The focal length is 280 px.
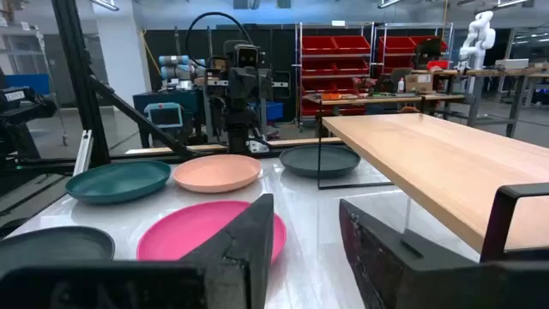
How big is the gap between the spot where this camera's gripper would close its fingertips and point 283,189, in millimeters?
461

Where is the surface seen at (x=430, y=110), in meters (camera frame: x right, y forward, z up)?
(1.979, 3.497, 0.574)

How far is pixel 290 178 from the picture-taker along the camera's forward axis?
0.613 meters

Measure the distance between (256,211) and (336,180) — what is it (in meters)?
0.531

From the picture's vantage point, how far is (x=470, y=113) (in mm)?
3225

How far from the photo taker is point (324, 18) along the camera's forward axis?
438.2 cm

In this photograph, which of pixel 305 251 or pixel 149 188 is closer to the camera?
pixel 305 251

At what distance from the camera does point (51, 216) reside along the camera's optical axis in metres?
0.482

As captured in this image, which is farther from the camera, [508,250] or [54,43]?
[54,43]

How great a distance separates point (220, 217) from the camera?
0.460 metres

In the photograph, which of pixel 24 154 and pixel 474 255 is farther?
pixel 24 154

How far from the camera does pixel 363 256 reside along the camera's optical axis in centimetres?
8.0

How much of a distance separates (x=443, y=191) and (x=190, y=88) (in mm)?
2731

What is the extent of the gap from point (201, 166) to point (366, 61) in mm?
3801

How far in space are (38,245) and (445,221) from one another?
477 millimetres

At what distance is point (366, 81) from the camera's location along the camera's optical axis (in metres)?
3.368

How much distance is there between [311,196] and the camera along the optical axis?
532 millimetres

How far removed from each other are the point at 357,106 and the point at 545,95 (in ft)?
12.922

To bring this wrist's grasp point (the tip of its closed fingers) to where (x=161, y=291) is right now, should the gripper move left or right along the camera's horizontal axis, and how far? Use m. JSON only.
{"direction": "left", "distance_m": 0.026}

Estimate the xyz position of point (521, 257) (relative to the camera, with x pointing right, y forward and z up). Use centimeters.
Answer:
(13.3, 14.7, -5.5)

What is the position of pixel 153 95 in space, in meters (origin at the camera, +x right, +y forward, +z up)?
(-1.138, 2.576, 0.558)

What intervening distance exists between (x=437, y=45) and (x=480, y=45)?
0.806 m

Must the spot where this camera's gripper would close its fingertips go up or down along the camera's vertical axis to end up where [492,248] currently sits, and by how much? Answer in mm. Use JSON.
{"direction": "down", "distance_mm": 32}

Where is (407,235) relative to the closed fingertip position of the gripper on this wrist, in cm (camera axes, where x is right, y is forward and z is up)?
(2.3, -4.0, -0.2)

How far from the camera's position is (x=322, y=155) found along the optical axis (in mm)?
723

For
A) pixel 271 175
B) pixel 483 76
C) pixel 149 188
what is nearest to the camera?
pixel 149 188

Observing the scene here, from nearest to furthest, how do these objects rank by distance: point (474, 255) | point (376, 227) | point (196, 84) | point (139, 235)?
1. point (376, 227)
2. point (474, 255)
3. point (139, 235)
4. point (196, 84)
